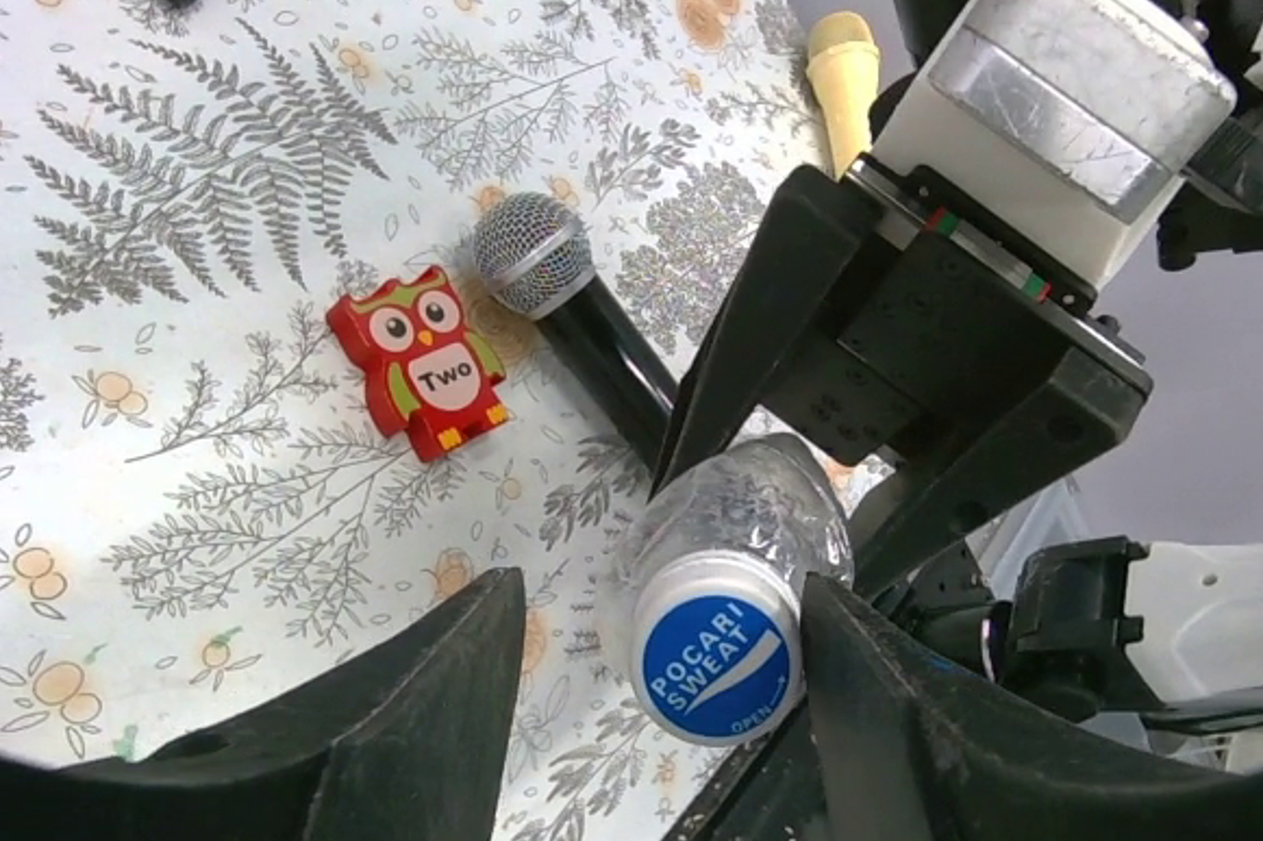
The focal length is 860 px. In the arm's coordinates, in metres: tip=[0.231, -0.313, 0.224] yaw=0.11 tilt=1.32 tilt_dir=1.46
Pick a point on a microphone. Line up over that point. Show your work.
Microphone: at (535, 264)
Spot straight below the gripper: (662, 593)
Gap right in the image ≈ 0.055 m, ignoring height (the point only appears left of the landing spot because of the viewpoint)
Gap up in the image ≈ 0.173 m
Image right, in the arm's axes = (cos(yaw), sin(yaw)) = (cos(0.11), sin(0.11)) = (0.994, 0.110)
Image up, in the arm's axes = (-sin(yaw), cos(yaw)) = (-0.110, 0.994)
Move = gap right × image right + gap up × image up = 0.055 × (0.994, 0.110) + 0.173 × (-0.110, 0.994) = (0.036, 0.178) m
Target = tip + move = (0.231, -0.313) + (0.036, 0.178) = (0.267, -0.135) m
Length of the move = √(0.036² + 0.178²) = 0.182 m
Already lined up (within 0.02 m)? 0.182 ≥ 0.02, so no
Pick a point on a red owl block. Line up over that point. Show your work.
Red owl block: at (433, 372)
Spot straight below the gripper: (662, 593)
Gap right in the image ≈ 0.031 m, ignoring height (the point only appears left of the landing spot because of the viewpoint)
Gap up in the image ≈ 0.124 m
Image right, in the arm's axes = (cos(yaw), sin(yaw)) = (cos(0.11), sin(0.11)) = (0.994, 0.110)
Image up, in the arm's axes = (-sin(yaw), cos(yaw)) = (-0.110, 0.994)
Move = gap right × image right + gap up × image up = 0.031 × (0.994, 0.110) + 0.124 × (-0.110, 0.994) = (0.017, 0.127) m
Target = tip + move = (0.231, -0.313) + (0.017, 0.127) = (0.248, -0.186) m
Length of the move = √(0.017² + 0.127²) = 0.128 m
Already lined up (within 0.02 m)? 0.128 ≥ 0.02, so no
